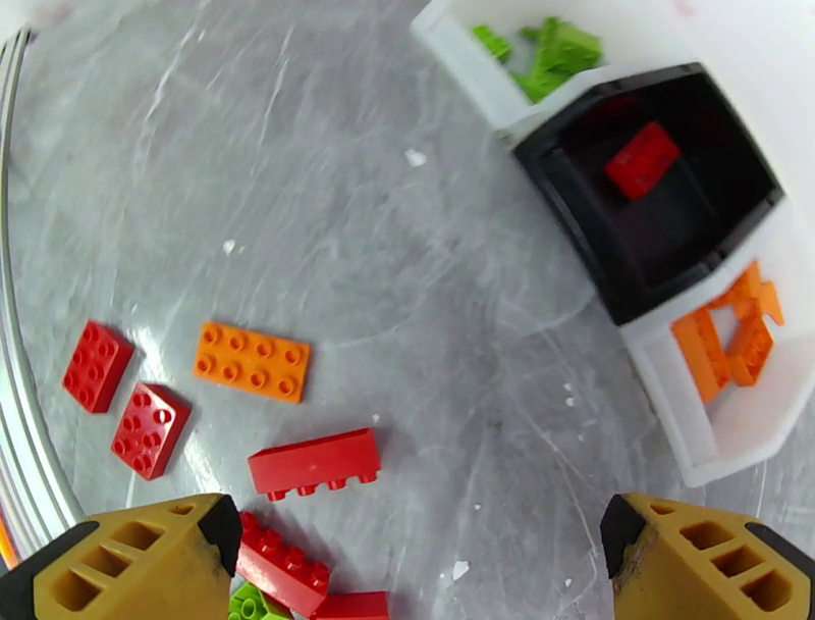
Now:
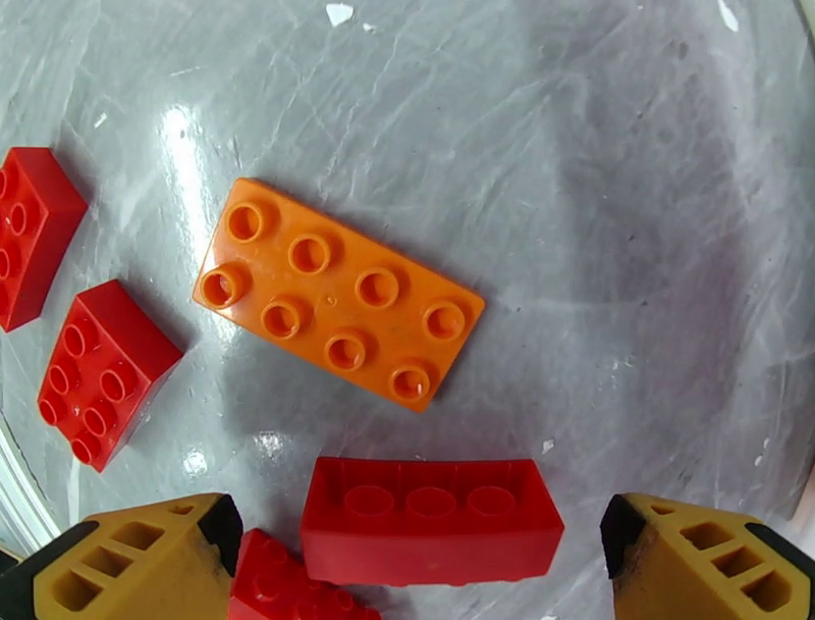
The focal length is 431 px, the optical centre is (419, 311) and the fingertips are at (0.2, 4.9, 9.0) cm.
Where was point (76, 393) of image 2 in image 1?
[137, 432]
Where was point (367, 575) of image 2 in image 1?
[281, 481]
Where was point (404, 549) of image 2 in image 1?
[294, 456]
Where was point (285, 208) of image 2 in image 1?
[224, 328]
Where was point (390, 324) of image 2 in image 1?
[271, 362]
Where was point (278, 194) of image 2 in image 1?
[220, 324]
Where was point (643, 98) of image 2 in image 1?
[365, 235]
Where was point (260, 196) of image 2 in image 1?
[213, 326]
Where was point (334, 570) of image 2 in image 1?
[266, 481]
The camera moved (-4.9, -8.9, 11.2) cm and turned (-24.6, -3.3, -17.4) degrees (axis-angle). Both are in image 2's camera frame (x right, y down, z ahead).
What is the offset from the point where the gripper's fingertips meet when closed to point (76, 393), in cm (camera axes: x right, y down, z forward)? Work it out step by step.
Same point in image 1: (137, 432)
Lens distortion: small
Corrected for the turn = (137, 432) rotated by (24.6, 3.3, 17.4) degrees = (173, 161)
Parallax in y = 161 - 393 = -232 px
Pixels from centre = 161 - 311 = -150 px
Depth = (focal length × move down - pixels from centre × move ahead) / parallax = (431 × (-8.9) - (-150) × 11.2) / (-232) = (-3835.9 - (-1680)) / (-232) = -2155.9 / (-232) = 9.3 cm
Right of the camera ≈ -10.3 cm
Down from the camera ≈ 2.4 cm
From the fingertips = (right, down, depth) - fingertips = (-10.3, 2.4, 9.3) - (0.2, 4.9, 9.0) = (-10.5, -2.5, 0.3) cm
Would closing now pinch that exact spot? no
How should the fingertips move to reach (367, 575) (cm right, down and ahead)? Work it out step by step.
Same point in image 1: (281, 481)
Lens distortion: small
Corrected for the turn = (281, 481) rotated by (24.6, 3.3, 17.4) degrees = (300, 248)
Parallax in y = 248 - 575 = -327 px
Pixels from centre = 248 - 311 = -63 px
Depth = (focal length × move down - pixels from centre × move ahead) / parallax = (431 × (-8.9) - (-63) × 11.2) / (-327) = (-3835.9 - (-705.6)) / (-327) = -3130.3 / (-327) = 9.6 cm
Right of the camera ≈ -1.4 cm
Down from the camera ≈ 6.9 cm
From the fingertips = (right, down, depth) - fingertips = (-1.4, 6.9, 9.6) - (0.2, 4.9, 9.0) = (-1.6, 2.0, 0.6) cm
Would closing now pinch that exact spot? no
